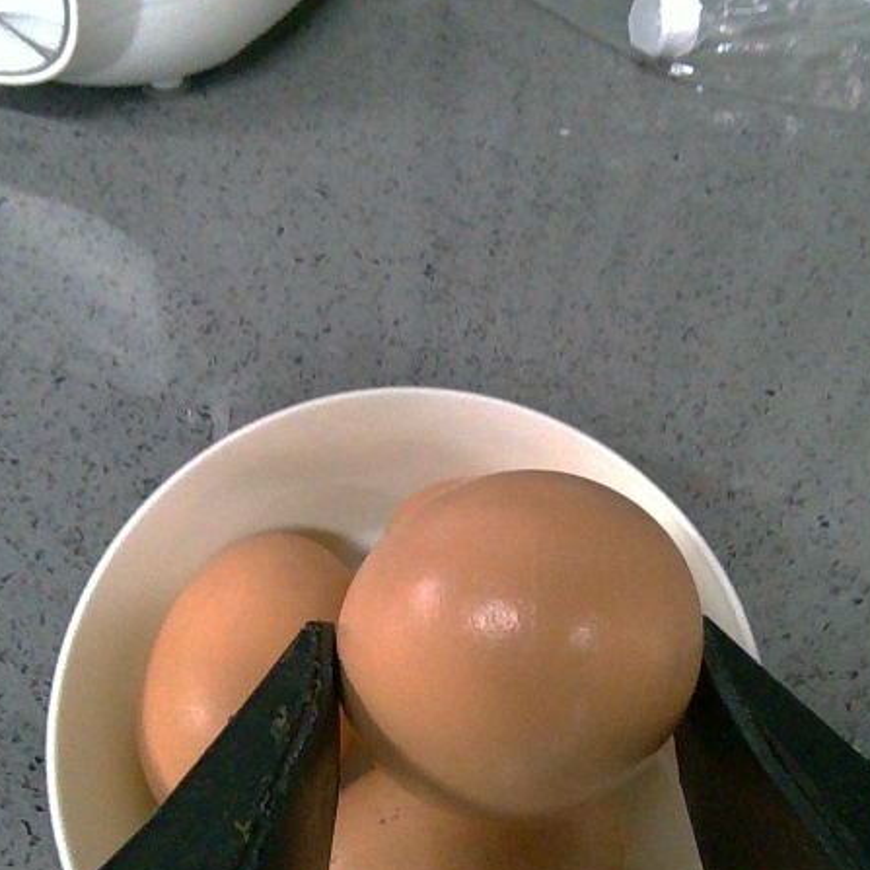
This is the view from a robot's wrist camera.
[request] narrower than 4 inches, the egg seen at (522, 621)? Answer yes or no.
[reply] yes
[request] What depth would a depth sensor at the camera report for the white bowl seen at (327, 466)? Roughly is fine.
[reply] about 6 inches
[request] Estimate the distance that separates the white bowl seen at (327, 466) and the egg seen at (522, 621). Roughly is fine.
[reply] about 3 inches
